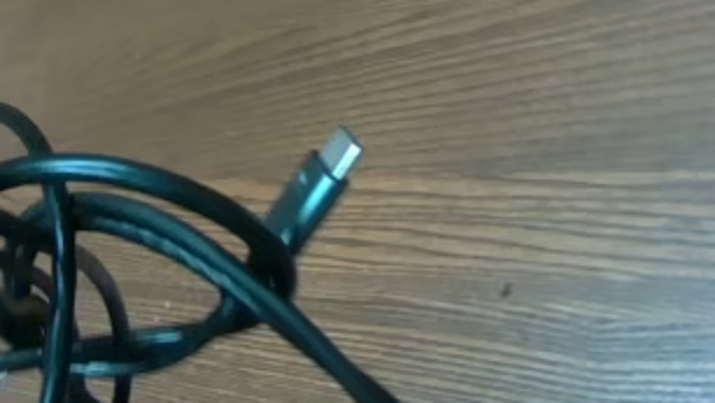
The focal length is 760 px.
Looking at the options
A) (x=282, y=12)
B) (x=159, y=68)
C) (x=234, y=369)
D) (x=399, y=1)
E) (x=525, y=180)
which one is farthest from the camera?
(x=159, y=68)

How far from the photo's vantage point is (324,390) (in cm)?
38.4

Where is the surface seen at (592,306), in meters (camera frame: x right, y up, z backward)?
(0.105, -0.046, -0.341)

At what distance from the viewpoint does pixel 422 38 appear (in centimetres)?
46.3

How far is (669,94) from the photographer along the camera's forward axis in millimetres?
370

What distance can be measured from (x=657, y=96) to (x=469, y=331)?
0.149 m

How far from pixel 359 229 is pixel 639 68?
0.169m

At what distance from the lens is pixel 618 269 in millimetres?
343

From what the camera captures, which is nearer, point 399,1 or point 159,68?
point 399,1

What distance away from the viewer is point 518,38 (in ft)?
1.408

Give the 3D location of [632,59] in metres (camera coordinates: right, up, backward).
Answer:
(0.143, 0.074, -0.388)

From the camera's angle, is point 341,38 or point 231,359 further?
point 341,38

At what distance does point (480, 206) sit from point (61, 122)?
37.2 centimetres

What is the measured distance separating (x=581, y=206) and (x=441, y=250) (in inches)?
2.87

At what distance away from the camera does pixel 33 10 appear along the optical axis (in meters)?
0.717

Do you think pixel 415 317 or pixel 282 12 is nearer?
pixel 415 317

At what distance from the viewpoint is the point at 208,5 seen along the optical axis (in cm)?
58.4

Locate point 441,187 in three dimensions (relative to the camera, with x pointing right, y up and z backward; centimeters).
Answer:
(4.5, 0.8, -40.7)

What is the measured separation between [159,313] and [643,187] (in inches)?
11.13

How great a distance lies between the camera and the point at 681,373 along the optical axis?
12.32 inches

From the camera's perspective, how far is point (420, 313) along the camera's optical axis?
1.246ft

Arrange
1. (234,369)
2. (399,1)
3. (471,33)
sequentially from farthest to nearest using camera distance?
(399,1), (471,33), (234,369)

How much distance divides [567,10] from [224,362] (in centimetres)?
27.3
